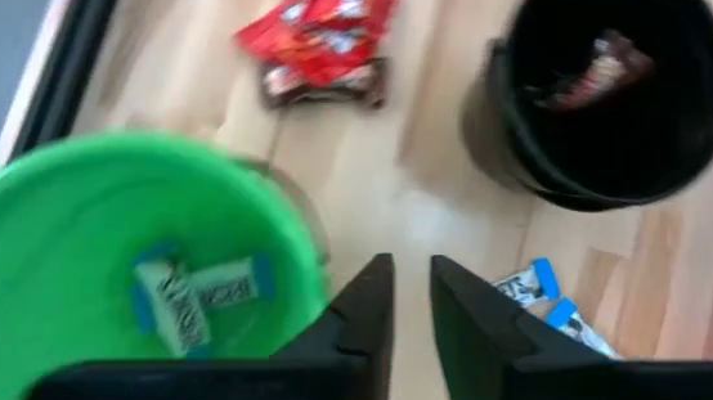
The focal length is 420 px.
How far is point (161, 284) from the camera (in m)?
0.270
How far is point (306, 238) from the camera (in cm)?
17.8
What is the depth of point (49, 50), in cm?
27.9
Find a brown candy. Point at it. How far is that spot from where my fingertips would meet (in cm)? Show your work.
Where the fingertips would meet: pixel (414, 272), depth ≈ 11.0 cm
Brown candy: pixel (359, 86), depth ≈ 30.6 cm
Forward = object depth - fingertip depth = 30.6 - 11.0 = 19.6 cm
Right of the fingertips ≈ -2.2 cm
Down from the fingertips ≈ -10.2 cm
Straight-line distance = sqrt(forward^2 + right^2 + down^2) = sqrt(19.6^2 + (-2.2)^2 + (-10.2)^2) = 22.2 cm
